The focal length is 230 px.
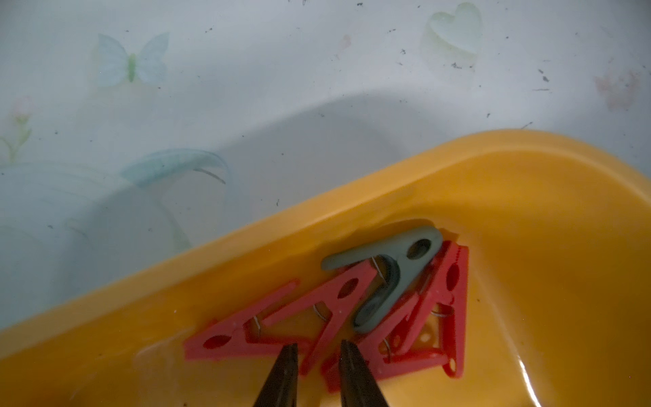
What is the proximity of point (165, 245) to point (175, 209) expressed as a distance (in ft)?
0.06

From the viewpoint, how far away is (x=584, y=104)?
5.27 inches

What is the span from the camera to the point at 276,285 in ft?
0.34

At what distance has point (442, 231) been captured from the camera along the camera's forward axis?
0.11 meters

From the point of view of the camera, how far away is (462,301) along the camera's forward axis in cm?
10.3

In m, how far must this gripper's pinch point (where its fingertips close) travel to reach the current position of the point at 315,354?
0.01

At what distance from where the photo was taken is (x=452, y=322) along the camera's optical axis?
0.10 meters

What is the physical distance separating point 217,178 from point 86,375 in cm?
9.8

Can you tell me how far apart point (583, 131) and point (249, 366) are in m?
0.22

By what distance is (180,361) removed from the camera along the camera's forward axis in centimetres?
10.3

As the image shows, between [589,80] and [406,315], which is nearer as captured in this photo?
[406,315]

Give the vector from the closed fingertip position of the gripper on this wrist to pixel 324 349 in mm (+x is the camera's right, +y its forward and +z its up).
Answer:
(2, 8, -6)

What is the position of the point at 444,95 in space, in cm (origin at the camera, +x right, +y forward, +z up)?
(7.3, 13.1, 6.5)

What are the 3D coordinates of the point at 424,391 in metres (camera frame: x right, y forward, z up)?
(0.049, 0.104, -0.075)

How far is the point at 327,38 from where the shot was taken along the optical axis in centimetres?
13.4

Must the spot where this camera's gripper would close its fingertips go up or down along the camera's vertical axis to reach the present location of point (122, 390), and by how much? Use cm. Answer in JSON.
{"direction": "down", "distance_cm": 2.2}

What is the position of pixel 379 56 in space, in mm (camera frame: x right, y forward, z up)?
(36, 133, 87)

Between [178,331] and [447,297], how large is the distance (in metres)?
0.12

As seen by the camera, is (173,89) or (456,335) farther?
(173,89)

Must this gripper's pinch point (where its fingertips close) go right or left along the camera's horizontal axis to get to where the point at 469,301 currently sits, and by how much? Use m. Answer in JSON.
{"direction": "right", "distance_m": 0.072}

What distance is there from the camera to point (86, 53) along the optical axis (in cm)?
12.8

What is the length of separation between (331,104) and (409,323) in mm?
112

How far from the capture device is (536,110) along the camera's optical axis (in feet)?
0.43

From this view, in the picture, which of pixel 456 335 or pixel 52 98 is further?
pixel 52 98

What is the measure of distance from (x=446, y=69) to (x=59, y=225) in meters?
0.22
